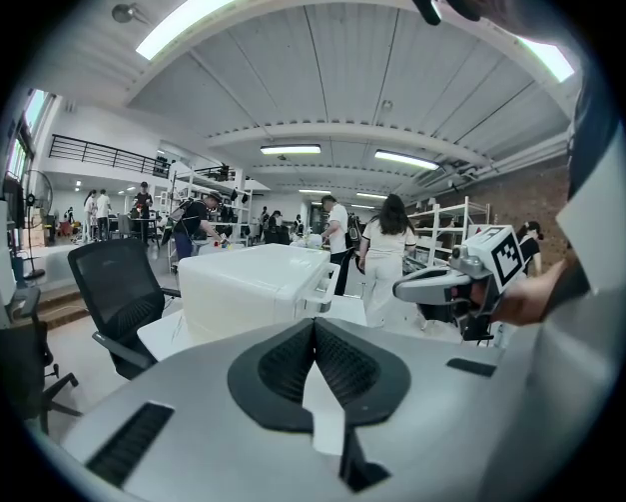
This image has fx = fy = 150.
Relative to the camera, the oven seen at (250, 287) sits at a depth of 0.7 ft.
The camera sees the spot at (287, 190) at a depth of 15.3 ft.
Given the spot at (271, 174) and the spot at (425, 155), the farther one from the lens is the spot at (271, 174).
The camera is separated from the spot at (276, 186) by 15.1 ft.
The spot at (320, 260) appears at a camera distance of 1.4 ft.
